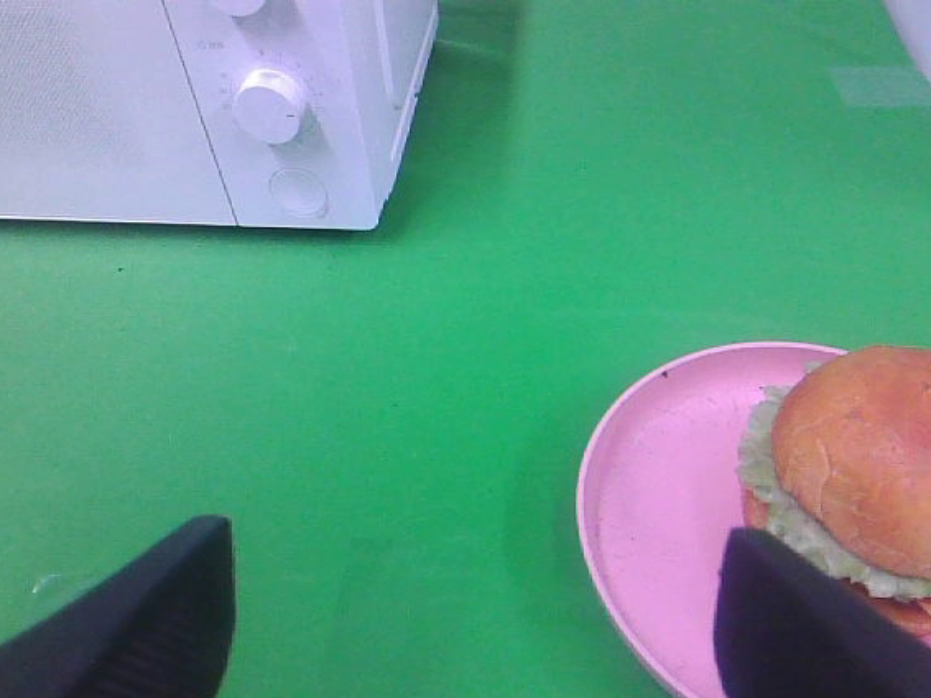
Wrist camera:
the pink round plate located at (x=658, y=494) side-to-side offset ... 90 millimeters to the right
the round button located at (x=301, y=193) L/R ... Left
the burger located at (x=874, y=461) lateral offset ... 134 millimeters to the right
